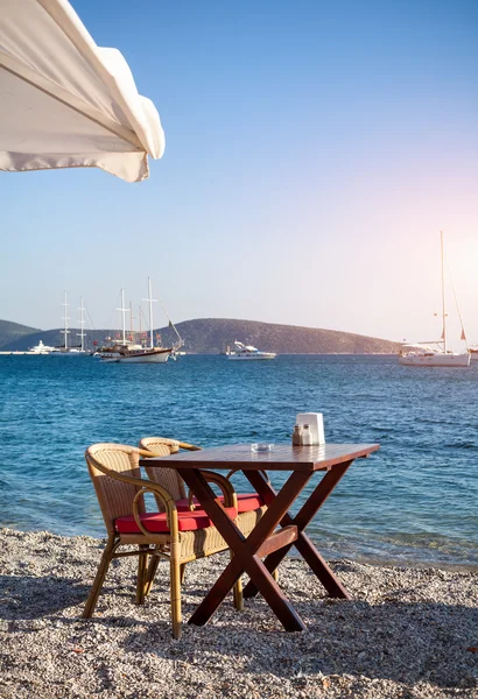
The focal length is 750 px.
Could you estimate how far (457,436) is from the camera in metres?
17.4

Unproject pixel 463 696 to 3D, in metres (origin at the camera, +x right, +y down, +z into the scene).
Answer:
(0.77, 1.18, 2.55)

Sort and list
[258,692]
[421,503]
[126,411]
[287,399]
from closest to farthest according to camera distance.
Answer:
1. [258,692]
2. [421,503]
3. [126,411]
4. [287,399]

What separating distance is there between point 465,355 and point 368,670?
72334mm

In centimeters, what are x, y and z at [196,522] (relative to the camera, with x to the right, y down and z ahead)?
(-20, 80, 347)

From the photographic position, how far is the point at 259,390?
39.8 metres

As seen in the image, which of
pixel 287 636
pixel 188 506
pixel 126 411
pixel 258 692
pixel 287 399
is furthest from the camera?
pixel 287 399

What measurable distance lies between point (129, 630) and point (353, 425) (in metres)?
17.8

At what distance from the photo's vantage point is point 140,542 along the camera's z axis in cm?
338

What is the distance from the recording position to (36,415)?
2397 centimetres

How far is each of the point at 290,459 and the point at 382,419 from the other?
19462 millimetres

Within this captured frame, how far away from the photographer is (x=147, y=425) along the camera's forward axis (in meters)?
21.5

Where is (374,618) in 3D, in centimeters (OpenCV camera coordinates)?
(64, 127, 354)

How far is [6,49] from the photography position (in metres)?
2.33

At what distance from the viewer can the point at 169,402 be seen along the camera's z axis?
32219 millimetres

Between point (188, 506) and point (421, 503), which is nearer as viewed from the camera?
point (188, 506)

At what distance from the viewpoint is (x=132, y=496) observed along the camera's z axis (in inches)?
146

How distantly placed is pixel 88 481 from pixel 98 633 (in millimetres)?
7382

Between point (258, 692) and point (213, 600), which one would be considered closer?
point (258, 692)

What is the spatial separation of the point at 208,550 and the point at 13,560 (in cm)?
200

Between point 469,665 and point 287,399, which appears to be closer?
point 469,665

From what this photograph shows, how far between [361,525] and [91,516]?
9.13ft

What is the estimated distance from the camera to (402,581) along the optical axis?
172 inches
